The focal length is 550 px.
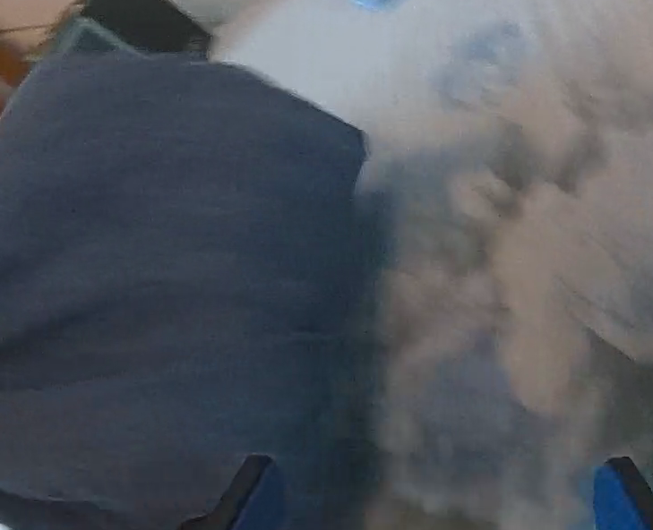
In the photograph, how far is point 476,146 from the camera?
0.288 metres

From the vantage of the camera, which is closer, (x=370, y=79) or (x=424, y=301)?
(x=424, y=301)

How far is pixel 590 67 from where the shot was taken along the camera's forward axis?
10.17 inches

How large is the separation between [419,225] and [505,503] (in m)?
0.152

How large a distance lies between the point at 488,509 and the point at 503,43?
0.269m

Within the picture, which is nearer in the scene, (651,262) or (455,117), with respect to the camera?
(651,262)

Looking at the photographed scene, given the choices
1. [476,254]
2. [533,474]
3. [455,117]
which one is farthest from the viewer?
[455,117]

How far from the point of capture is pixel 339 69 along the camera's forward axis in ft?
1.438

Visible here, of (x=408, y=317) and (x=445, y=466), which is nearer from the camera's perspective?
(x=445, y=466)

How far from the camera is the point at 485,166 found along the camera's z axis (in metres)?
0.278

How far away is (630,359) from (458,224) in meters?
0.115

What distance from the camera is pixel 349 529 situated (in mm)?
238

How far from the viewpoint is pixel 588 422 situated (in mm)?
184

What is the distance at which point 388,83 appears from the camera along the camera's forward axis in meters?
0.378

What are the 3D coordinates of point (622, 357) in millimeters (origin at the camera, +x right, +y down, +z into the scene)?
(110, 34, 185)

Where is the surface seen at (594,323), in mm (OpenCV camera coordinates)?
(105, 22, 199)

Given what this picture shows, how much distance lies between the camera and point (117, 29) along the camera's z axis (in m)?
0.610

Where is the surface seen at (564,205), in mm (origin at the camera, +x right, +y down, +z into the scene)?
(106, -28, 233)

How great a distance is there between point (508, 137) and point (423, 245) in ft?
0.241

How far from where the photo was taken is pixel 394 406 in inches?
9.89

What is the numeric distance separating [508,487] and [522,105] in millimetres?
198

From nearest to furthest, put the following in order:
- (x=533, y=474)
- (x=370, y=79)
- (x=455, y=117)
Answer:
(x=533, y=474) < (x=455, y=117) < (x=370, y=79)

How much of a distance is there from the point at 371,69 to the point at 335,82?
37mm
